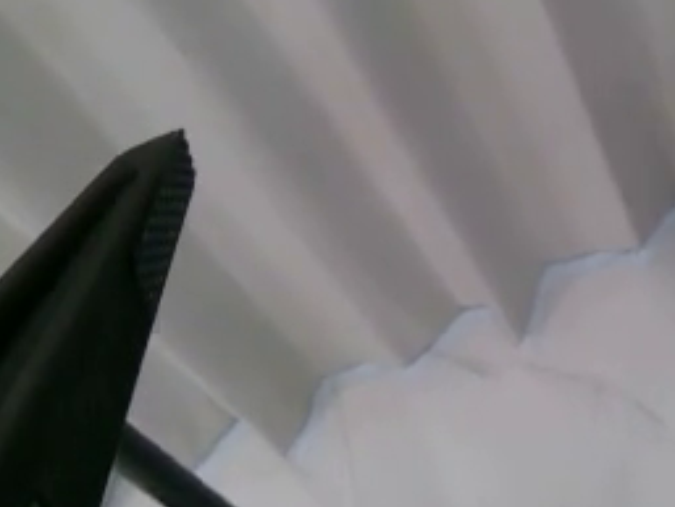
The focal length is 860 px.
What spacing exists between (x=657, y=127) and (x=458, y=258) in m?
0.350

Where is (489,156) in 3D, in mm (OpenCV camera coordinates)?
(214, -136, 1174)

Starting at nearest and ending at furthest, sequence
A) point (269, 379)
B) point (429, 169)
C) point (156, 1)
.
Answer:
1. point (156, 1)
2. point (429, 169)
3. point (269, 379)

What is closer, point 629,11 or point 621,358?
point 629,11

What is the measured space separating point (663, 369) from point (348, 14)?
0.668m

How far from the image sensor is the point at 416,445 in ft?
4.258

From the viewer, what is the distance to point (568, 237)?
1.318 m

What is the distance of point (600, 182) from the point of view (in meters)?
1.207

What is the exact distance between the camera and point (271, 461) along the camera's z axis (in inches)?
55.21

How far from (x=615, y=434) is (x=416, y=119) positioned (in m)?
0.514

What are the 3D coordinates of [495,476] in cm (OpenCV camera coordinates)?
(22.4, 31.3, 121.0)

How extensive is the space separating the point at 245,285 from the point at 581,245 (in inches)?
20.68

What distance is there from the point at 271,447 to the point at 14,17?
2.580 ft

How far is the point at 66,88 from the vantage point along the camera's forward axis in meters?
0.973

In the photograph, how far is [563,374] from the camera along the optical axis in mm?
1254

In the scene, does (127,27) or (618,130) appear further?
(618,130)

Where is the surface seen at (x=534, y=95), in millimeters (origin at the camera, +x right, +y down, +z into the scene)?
(262, -208, 1100)

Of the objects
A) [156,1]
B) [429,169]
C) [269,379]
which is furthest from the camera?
[269,379]

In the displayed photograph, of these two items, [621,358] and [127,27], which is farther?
[621,358]

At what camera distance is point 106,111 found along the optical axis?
1.008 metres

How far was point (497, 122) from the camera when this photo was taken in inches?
44.80

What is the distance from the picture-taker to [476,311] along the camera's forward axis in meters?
1.382

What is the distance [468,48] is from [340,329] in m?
0.501
